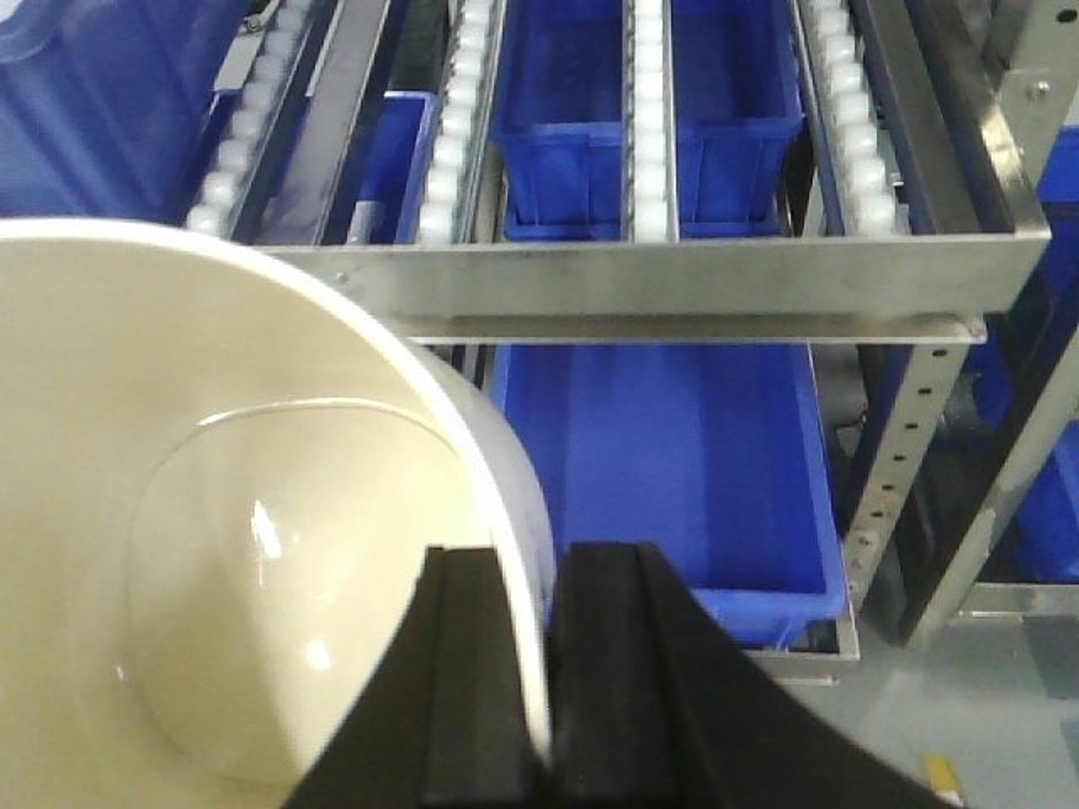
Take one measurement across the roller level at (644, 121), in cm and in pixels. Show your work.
Physical span ~ 3.7 cm
Opposite edges: (624, 121), (675, 121)
Apparent span = 675 - 624 = 51 px
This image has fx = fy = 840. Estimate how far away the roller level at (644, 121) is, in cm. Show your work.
Depth = focal length * physical span / apparent span = 840 * 3.7 / 51 = 60.9 cm
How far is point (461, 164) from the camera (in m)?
0.595
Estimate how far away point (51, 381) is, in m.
0.147
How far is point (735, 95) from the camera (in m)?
1.139
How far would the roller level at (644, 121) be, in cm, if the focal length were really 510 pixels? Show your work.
Depth = focal length * physical span / apparent span = 510 * 3.7 / 51 = 37.0 cm
